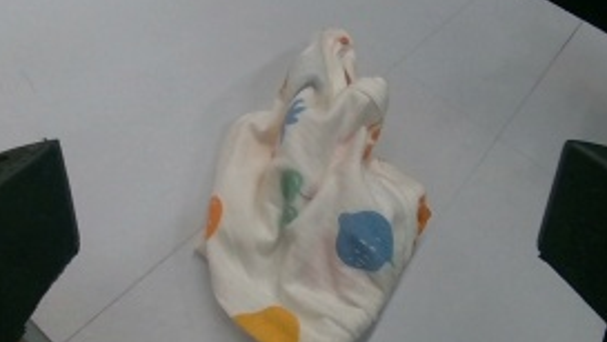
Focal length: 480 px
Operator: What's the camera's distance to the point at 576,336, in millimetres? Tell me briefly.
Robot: The point at 576,336 sits 267 mm from the camera.
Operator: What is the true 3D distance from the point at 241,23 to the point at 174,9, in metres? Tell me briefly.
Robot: A string stretched from the point at 241,23 to the point at 174,9 would measure 0.048 m.
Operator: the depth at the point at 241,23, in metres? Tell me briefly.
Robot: The camera is separated from the point at 241,23 by 0.353 m.
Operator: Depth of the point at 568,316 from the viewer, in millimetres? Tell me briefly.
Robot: The estimated depth of the point at 568,316 from the camera is 274 mm.
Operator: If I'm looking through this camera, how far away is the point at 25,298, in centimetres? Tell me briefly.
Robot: Seen from the camera, the point at 25,298 lies at a depth of 7.1 cm.
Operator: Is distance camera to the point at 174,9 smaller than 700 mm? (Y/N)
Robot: Y
